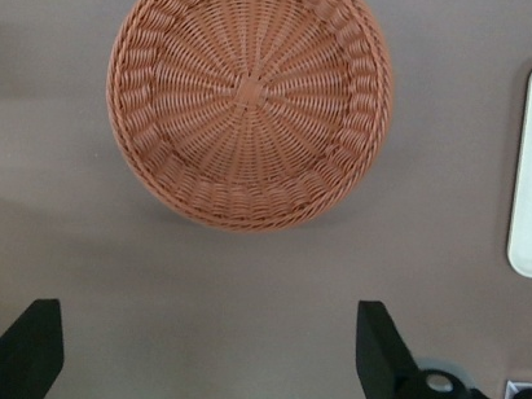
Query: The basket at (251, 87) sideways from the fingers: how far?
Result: Right 0.015 m
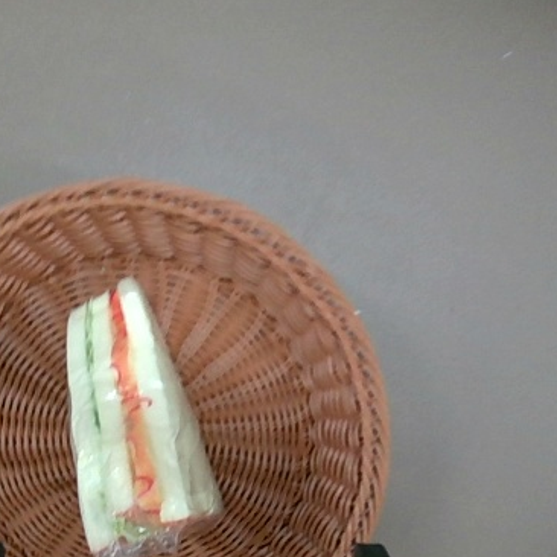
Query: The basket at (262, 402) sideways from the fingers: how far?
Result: Right 0.035 m
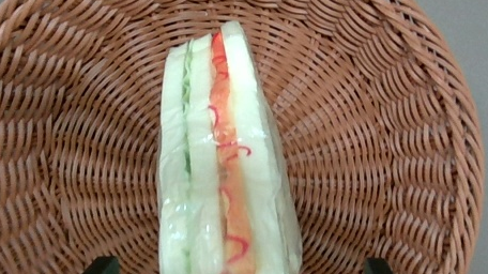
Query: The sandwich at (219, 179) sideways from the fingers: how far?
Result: Left 0.011 m
